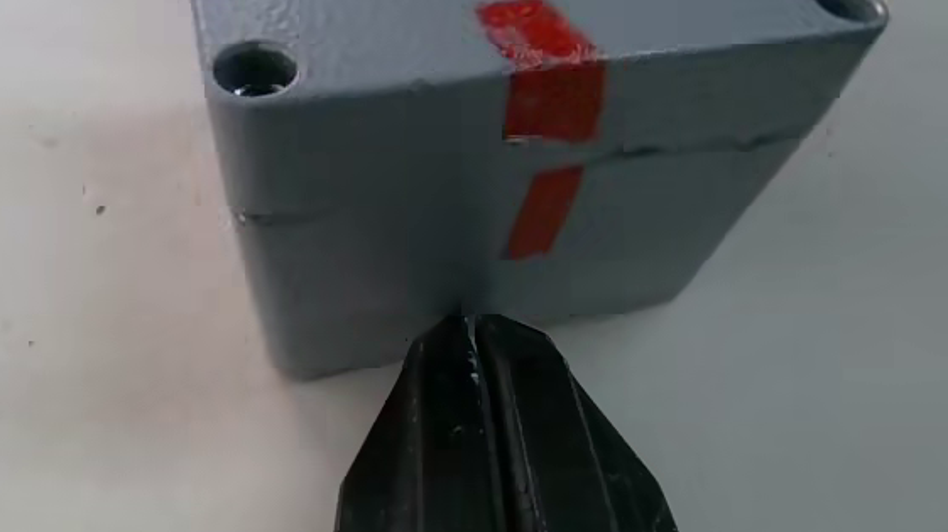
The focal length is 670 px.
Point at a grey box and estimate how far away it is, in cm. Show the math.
Location: (394, 203)
Opposite edges: (217, 133), (880, 33)
Size in the image = sqrt((880 - 217)^2 + (133 - 33)^2) = 670 px
Actual size ≈ 6.8 cm
Distance = focal length * actual size / size in the image = 670 * 6.8 / 670 = 6.8 cm
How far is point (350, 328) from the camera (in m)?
0.093
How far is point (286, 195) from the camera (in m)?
0.068
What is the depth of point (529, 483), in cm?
6.2
